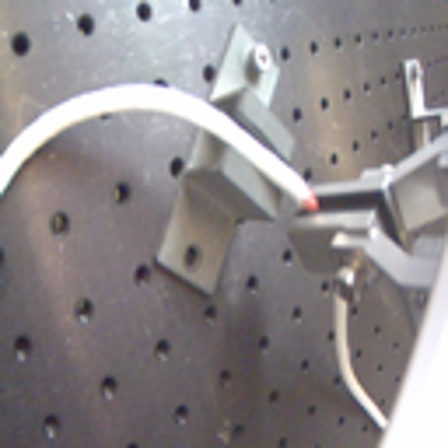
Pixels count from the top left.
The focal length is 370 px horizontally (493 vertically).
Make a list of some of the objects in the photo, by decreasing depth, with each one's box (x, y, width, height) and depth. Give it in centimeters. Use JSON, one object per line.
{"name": "gray metal bracket", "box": [402, 60, 46, 90], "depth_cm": 26.5}
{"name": "gray metal bracket", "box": [158, 24, 136, 270], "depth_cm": 13.5}

